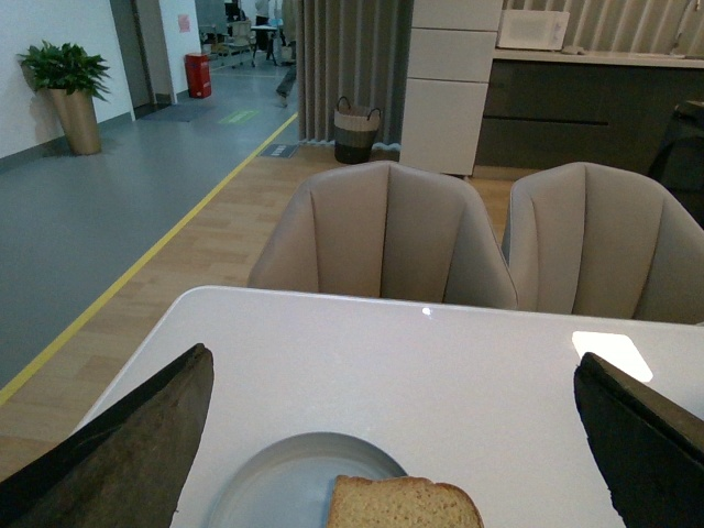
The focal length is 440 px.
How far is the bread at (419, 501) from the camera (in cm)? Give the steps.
Actual size ≈ 13.1 cm
Edge pixels: (330, 501), (472, 501)
Size in pixels = 472 − 330 = 142 px
Distance = focal length × actual size ÷ size in pixels = 440 × 13.1 ÷ 142 = 40.6 cm
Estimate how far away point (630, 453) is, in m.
0.08
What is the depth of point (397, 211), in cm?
82.4
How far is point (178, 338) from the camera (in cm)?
66.3
